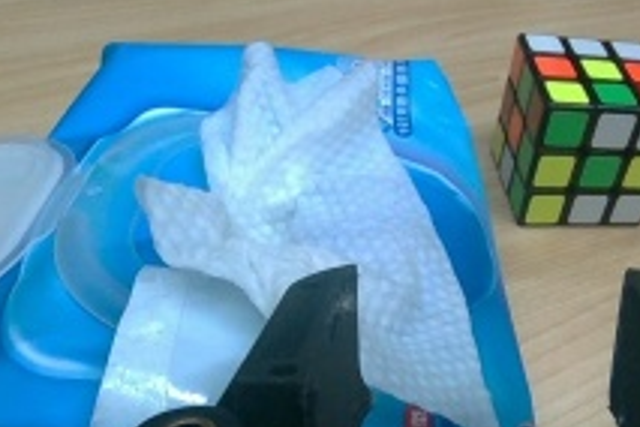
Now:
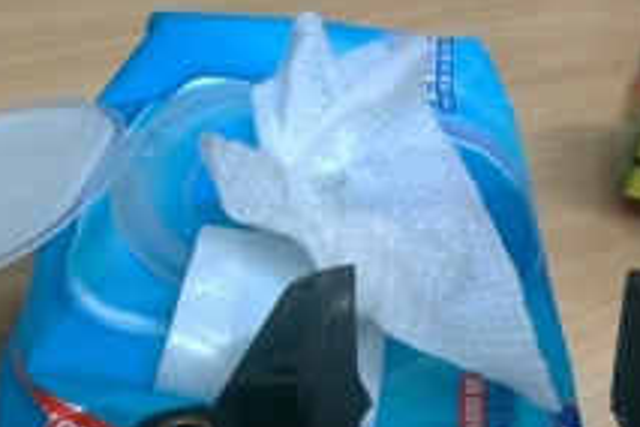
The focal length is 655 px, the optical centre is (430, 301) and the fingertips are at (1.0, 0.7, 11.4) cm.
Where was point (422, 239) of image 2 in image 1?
[364, 271]
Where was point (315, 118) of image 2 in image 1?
[264, 148]
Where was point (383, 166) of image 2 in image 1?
[333, 195]
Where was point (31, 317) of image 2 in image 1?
out of view
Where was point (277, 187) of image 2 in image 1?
[216, 227]
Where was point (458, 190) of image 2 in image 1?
[408, 217]
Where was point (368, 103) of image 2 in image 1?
[317, 132]
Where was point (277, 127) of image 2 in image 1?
[226, 160]
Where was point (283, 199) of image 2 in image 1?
[222, 239]
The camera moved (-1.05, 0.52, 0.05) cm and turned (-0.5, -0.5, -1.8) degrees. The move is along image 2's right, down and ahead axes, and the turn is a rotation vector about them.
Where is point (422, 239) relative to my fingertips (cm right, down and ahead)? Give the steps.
Same point in image 1: (364, 271)
Lens distortion: small
Corrected for the turn = (364, 271) rotated by (0.5, 0.5, 1.8) degrees = (371, 263)
Parallax in x = 371 - 422 = -51 px
Pixels from centre = 371 - 430 = -59 px
Depth = (focal length * move right - pixels from centre * move ahead) / parallax = (655 * (-1.05) - (-59) * 0.05) / (-51) = (-687.75 - (-2.95)) / (-51) = -684.8 / (-51) = 13.4 cm
Right of the camera = (x - centre x) * depth / focal length = (422 - 430) * 13.4 / 655 = -0.2 cm
Down from the camera = (y - centre y) * depth / focal length = (239 - 301) * 13.4 / 655 = -1.3 cm
Offset = (right, down, depth) - fingertips = (-0.2, -1.3, 13.4) - (1.0, 0.7, 11.4) = (-1.2, -2.0, 2.0) cm
Between the fingers? no
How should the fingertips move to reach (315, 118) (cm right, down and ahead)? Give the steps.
Same point in image 1: (264, 148)
Lens distortion: small
Corrected for the turn = (264, 148) rotated by (0.5, 0.5, 1.8) degrees = (275, 137)
Parallax in x = 275 - 315 = -40 px
Pixels from centre = 275 - 430 = -155 px
Depth = (focal length * move right - pixels from centre * move ahead) / parallax = (655 * (-1.05) - (-155) * 0.05) / (-40) = (-687.75 - (-7.75)) / (-40) = -680 / (-40) = 17.0 cm
Right of the camera = (x - centre x) * depth / focal length = (315 - 430) * 17.0 / 655 = -3.0 cm
Down from the camera = (y - centre y) * depth / focal length = (118 - 301) * 17.0 / 655 = -4.7 cm
Offset = (right, down, depth) - fingertips = (-3.0, -4.7, 17.0) - (1.0, 0.7, 11.4) = (-4.0, -5.4, 5.6) cm
Between the fingers? no
